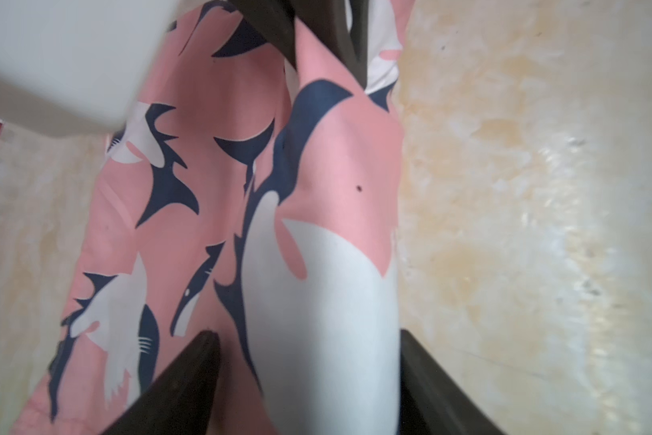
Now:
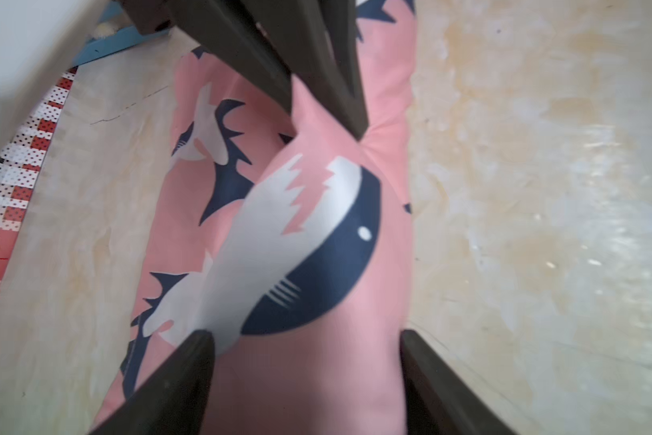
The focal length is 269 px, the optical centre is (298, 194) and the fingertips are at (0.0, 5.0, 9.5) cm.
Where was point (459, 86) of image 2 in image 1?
[404, 100]
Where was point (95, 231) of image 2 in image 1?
[44, 224]
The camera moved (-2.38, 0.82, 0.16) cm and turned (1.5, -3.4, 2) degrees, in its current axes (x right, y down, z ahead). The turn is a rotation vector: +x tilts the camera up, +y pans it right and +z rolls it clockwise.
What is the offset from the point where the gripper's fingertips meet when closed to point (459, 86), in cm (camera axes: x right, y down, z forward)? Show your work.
In image 1: (404, 100)
Lens distortion: small
Without the rotation = (404, 100) rotated by (-1.5, 3.4, -2) degrees = (419, 102)
Disparity in x = 419 − 459 = -40 px
Pixels from centre = 419 − 298 = 121 px
Depth = (focal length × move right − pixels from centre × move ahead) / disparity = (269 × (-2.38) − 121 × 0.16) / (-40) = (-640.22 − 19.36) / (-40) = -659.58 / (-40) = 16.5 cm
Right of the camera ≈ 9.9 cm
Down from the camera ≈ -6.2 cm
Offset = (right, down, depth) − fingertips = (9.9, -6.2, 16.5) − (0.0, 5.0, 9.5) = (9.9, -11.2, 7.0) cm
Is that point where the fingertips would close? no
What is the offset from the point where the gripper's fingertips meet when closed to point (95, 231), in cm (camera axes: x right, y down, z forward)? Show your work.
In image 1: (44, 224)
Lens distortion: small
Without the rotation = (44, 224) rotated by (-1.5, 3.4, -2) degrees = (73, 238)
Disparity in x = 73 − 95 = -22 px
Pixels from centre = 73 − 298 = -225 px
Depth = (focal length × move right − pixels from centre × move ahead) / disparity = (269 × (-2.38) − (-225) × 0.16) / (-22) = (-640.22 − (-36)) / (-22) = -604.22 / (-22) = 27.5 cm
Right of the camera ≈ -20.8 cm
Down from the camera ≈ 3.5 cm
Offset = (right, down, depth) − fingertips = (-20.8, 3.5, 27.5) − (0.0, 5.0, 9.5) = (-20.8, -1.5, 18.0) cm
Is that point where the fingertips would close? no
